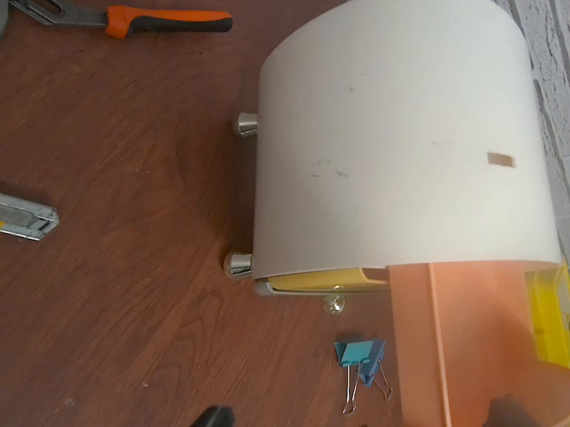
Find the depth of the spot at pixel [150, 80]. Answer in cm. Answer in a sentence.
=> Looking through the camera, the spot at pixel [150, 80] is about 32.9 cm away.
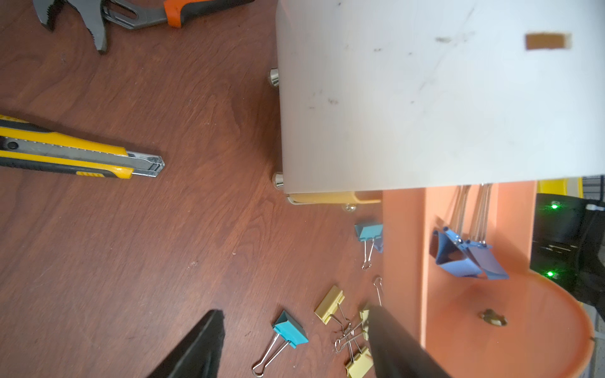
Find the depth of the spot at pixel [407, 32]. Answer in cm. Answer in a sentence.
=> Looking through the camera, the spot at pixel [407, 32] is about 10.5 cm away.
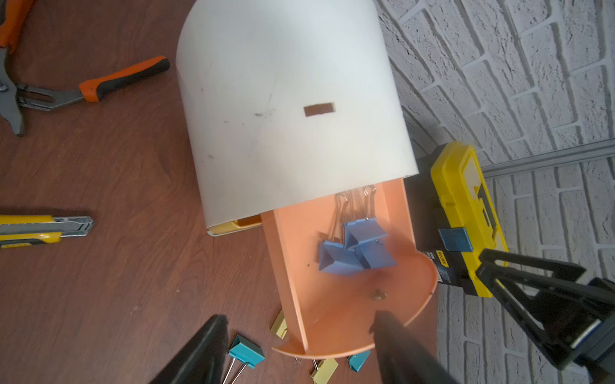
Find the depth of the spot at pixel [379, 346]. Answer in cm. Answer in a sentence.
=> Looking through the camera, the spot at pixel [379, 346] is about 9.1 cm away.
